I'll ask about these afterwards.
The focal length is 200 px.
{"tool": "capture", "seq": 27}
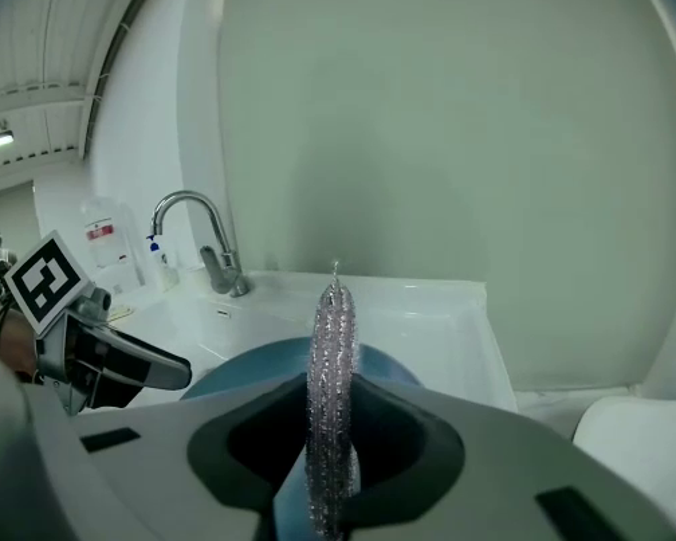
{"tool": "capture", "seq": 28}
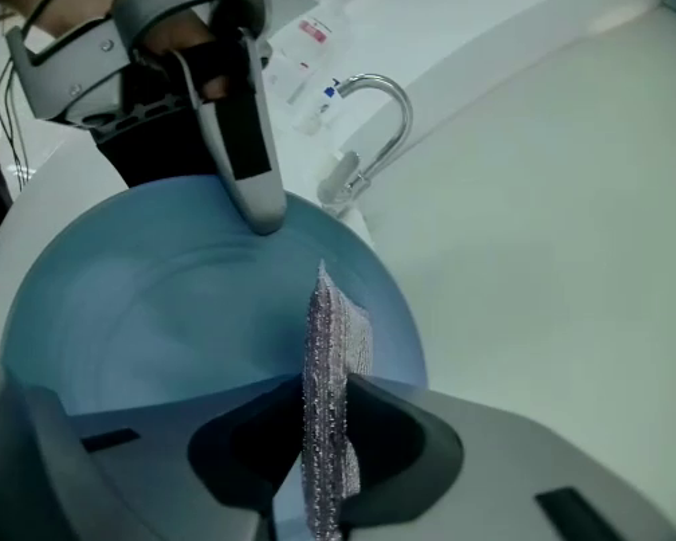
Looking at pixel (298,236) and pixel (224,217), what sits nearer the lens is pixel (224,217).
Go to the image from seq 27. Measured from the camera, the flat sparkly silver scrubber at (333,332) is 97 mm away.
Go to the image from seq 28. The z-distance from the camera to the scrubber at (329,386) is 89 mm.
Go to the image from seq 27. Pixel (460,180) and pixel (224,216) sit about 726 mm from each other.
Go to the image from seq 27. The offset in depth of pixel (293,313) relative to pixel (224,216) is -280 mm.
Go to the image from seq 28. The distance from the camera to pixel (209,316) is 101 mm.
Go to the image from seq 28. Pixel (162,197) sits 80 mm from the camera.
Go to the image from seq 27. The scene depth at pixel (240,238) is 676 mm.
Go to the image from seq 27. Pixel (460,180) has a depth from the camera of 368 mm.
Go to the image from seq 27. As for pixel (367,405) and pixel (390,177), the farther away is pixel (390,177).
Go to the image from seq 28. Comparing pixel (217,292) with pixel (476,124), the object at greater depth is pixel (476,124).
